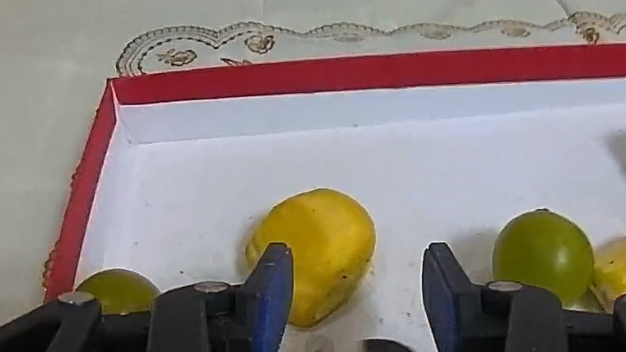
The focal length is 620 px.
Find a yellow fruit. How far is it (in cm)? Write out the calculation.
Position in the image: (328, 233)
Edge pixels: (279, 203), (349, 294)
Size in pixels = sqrt((349 - 279)**2 + (294 - 203)**2) = 115 px
Actual size ~ 3.9 cm
Distance = focal length * actual size / size in pixels = 620 * 3.9 / 115 = 21.0 cm
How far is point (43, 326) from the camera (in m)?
0.085
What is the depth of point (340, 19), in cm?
38.7
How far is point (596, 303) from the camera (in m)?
0.204
